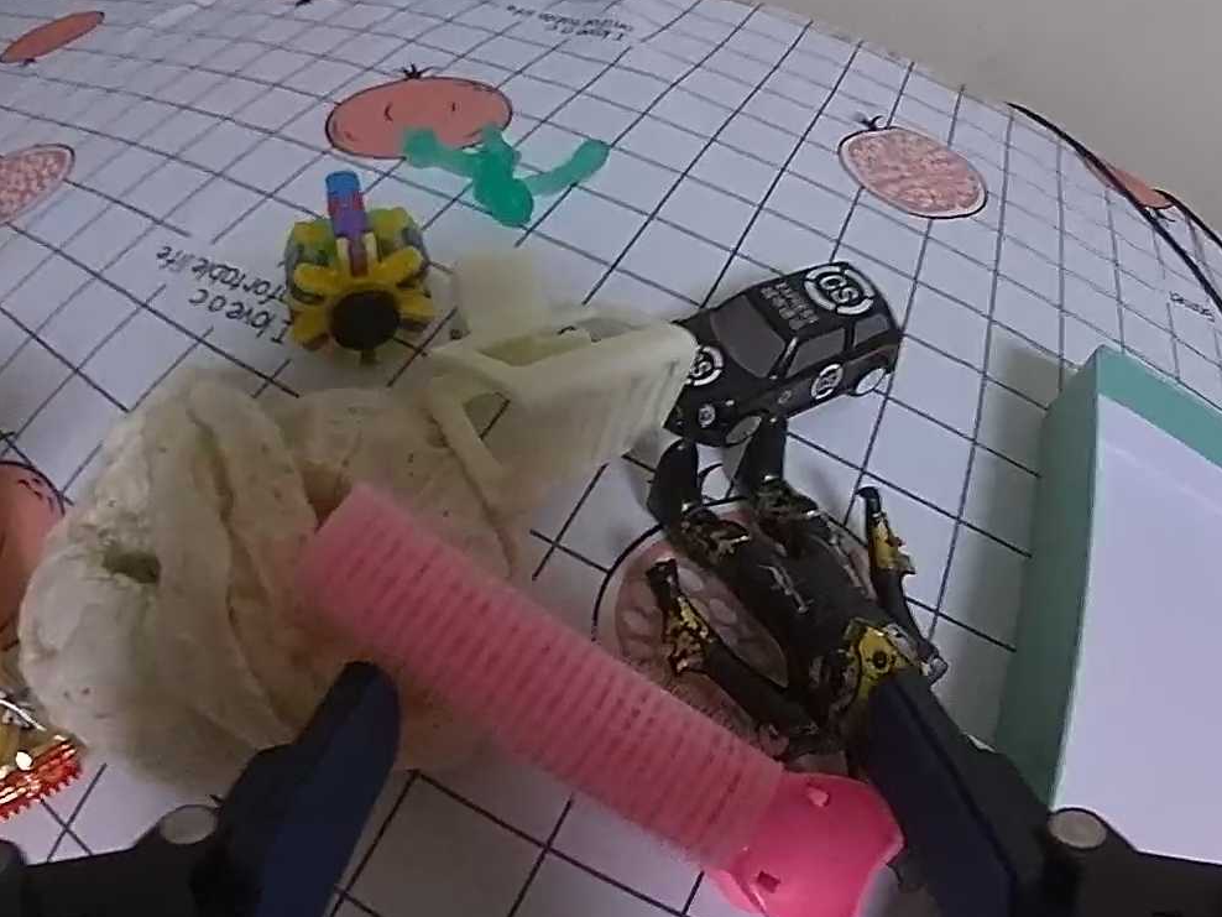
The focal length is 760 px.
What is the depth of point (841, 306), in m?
0.182
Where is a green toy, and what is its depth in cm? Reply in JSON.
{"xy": [490, 163], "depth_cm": 22.2}
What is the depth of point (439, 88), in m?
0.270
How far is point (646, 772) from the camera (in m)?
0.108
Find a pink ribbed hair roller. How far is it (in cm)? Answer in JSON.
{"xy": [793, 844], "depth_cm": 10.8}
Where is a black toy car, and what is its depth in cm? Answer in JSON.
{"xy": [793, 342], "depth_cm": 17.6}
